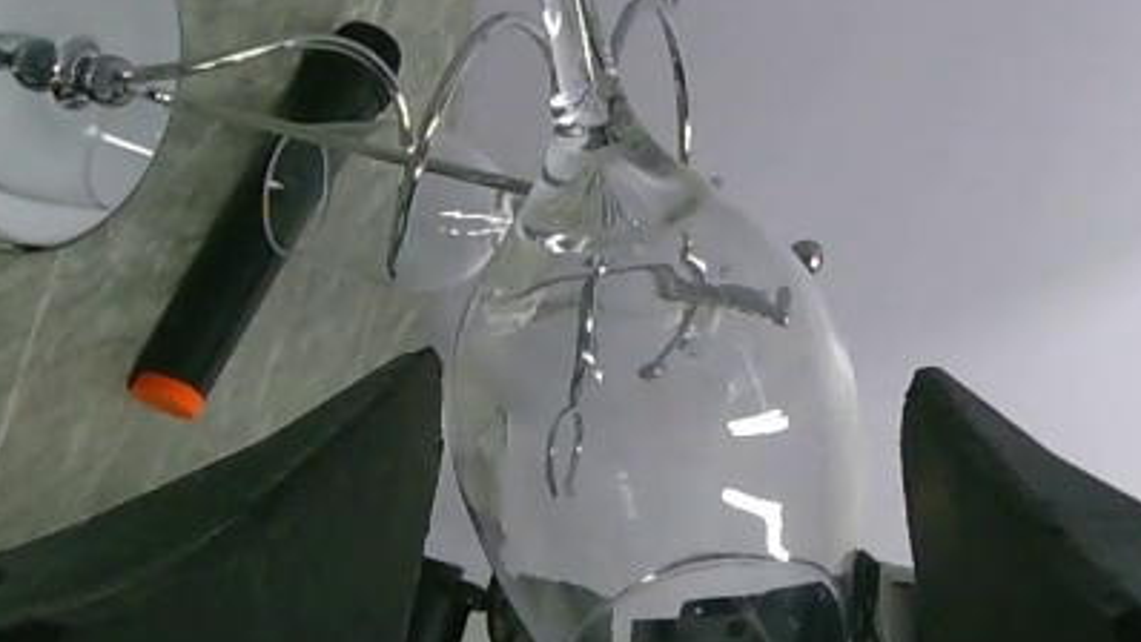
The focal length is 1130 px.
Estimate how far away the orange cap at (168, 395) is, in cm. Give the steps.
Physical size: about 3.4 cm
Edge pixels: (135, 378), (202, 412)
Size in pixels = sqrt((202 - 135)^2 + (412 - 378)^2) = 75 px
Distance = focal length * physical size / size in pixels = 1130 * 3.4 / 75 = 51.2 cm
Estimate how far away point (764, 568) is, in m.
0.20
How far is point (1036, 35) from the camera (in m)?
0.88
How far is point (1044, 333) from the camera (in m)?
0.93
